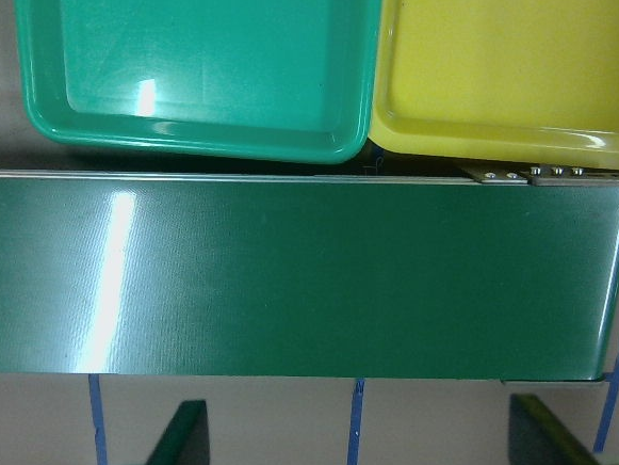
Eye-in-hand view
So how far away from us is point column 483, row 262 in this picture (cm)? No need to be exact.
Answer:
34cm
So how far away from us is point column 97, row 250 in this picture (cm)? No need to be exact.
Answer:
35cm
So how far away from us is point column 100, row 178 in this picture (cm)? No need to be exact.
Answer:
33cm
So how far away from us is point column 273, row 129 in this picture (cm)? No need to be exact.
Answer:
38cm
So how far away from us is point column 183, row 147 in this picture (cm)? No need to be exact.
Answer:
36cm
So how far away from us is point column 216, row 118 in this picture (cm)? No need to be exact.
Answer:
38cm
